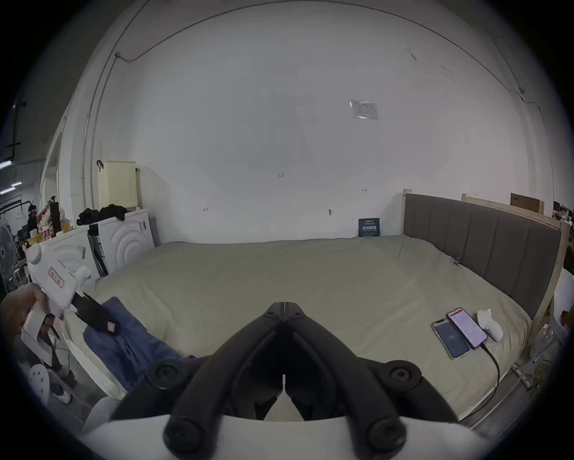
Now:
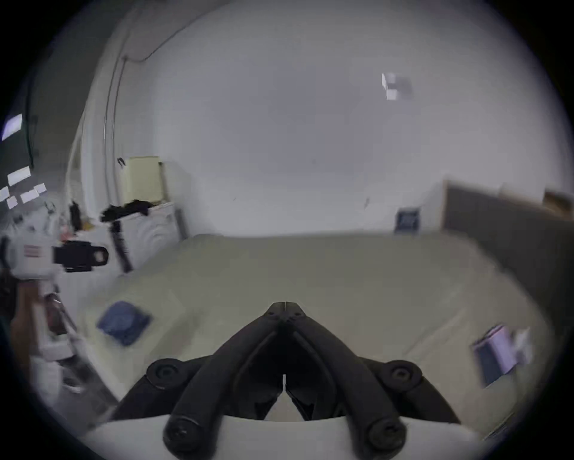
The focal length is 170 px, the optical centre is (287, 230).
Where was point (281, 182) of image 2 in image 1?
[251, 192]
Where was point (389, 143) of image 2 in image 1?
[352, 156]
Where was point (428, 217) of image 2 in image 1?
[387, 226]
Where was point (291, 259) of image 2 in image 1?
[259, 263]
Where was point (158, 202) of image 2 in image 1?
[133, 208]
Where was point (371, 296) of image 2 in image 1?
[332, 291]
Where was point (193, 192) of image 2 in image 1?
[167, 199]
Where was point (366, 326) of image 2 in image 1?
[328, 316]
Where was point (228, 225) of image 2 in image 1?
[200, 232]
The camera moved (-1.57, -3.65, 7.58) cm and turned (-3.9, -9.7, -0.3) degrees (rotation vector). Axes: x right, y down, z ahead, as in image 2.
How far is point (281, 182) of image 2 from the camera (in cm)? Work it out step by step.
Same point in image 1: (251, 192)
Lens distortion: small
Corrected for the turn = (251, 192) rotated by (3.9, 9.7, 0.3) degrees = (280, 180)
Parallax in y = 180 - 182 = -2 px, too small to triangulate
Depth by eye ≈ 115.8 cm
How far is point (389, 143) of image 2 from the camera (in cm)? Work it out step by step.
Same point in image 1: (352, 156)
Lens distortion: too large to triangulate
Depth by eye ≈ 91.3 cm
